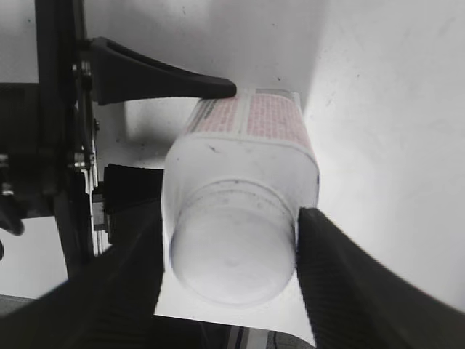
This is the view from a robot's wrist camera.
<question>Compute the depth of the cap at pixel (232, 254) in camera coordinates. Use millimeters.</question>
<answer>104 mm</answer>
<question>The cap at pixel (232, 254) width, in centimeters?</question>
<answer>3.7 cm</answer>
